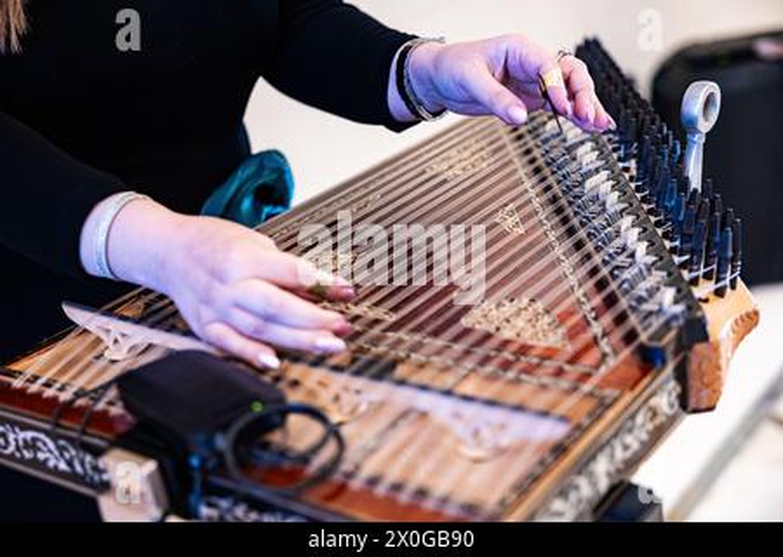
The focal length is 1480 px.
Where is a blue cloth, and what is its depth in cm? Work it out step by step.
Location: (254, 190)
Opposite edges: (204, 214), (289, 169)
Size in the image = √((289 − 204)² + (214 − 169)²) = 96 px
Physical size ≈ 8.4 cm
Depth = focal length × physical size / size in the image = 1480 × 8.4 / 96 = 129.5 cm
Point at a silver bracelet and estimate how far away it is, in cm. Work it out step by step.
Location: (107, 228)
Opposite edges: (98, 274), (122, 192)
Size in the image = √((122 − 98)² + (274 − 192)²) = 85 px
Physical size ≈ 5.7 cm
Depth = focal length × physical size / size in the image = 1480 × 5.7 / 85 = 99.2 cm
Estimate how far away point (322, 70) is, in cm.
133.6
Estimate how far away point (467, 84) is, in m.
1.181
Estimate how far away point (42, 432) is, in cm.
95.2
